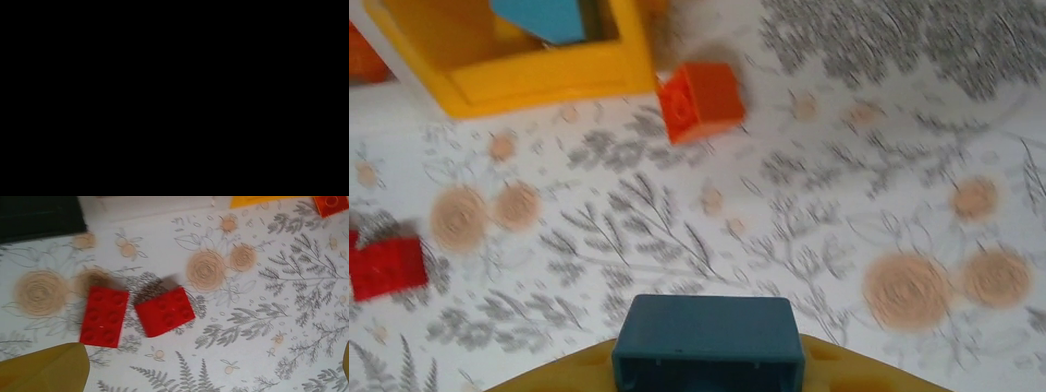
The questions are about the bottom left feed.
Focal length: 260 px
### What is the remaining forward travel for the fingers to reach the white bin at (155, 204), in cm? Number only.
13.7

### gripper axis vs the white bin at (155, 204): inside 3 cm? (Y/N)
N.

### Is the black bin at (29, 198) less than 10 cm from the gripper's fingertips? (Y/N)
N.

